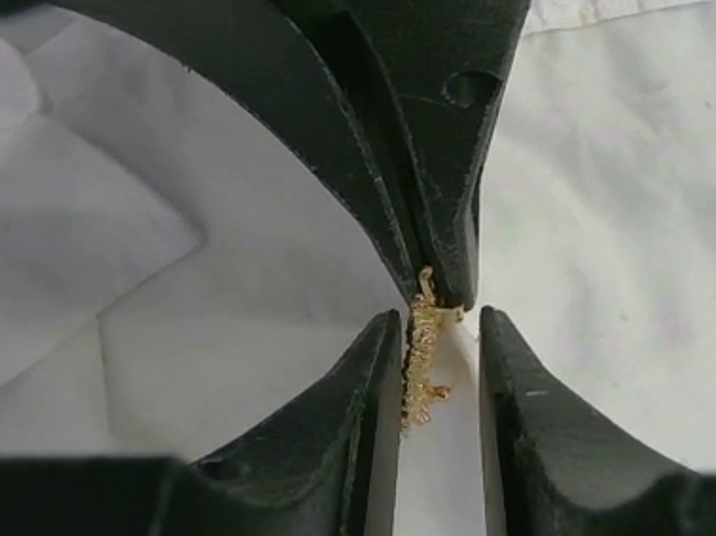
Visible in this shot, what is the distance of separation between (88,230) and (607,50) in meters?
0.165

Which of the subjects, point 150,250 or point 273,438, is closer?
point 273,438

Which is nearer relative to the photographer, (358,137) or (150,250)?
(358,137)

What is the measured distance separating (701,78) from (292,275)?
146 mm

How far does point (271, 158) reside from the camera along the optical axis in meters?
0.218

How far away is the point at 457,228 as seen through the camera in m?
0.139

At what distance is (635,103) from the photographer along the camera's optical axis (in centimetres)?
22.7

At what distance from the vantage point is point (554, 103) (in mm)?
226

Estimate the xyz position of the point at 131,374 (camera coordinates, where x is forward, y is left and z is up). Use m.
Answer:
(0.212, 0.061, -0.029)

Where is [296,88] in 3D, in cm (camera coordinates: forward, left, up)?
(10.6, 0.9, 2.6)

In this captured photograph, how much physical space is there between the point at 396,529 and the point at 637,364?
8.6 cm

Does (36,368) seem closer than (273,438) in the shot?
No

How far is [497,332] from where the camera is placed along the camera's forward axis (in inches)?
5.16

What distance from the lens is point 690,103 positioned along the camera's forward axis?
228 mm

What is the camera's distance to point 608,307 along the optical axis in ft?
0.722

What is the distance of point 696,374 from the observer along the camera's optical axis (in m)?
0.219

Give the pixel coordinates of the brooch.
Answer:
(429, 347)
